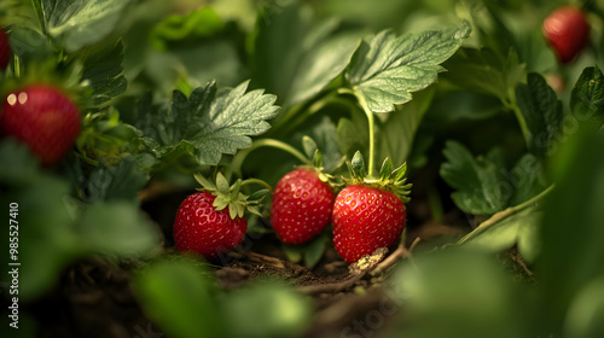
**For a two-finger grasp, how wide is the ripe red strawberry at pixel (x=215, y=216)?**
3.1 cm

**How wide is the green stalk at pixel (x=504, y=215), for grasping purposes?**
0.3 cm

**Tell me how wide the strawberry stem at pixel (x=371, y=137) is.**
0.2 cm

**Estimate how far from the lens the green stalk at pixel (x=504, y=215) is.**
30.0 cm

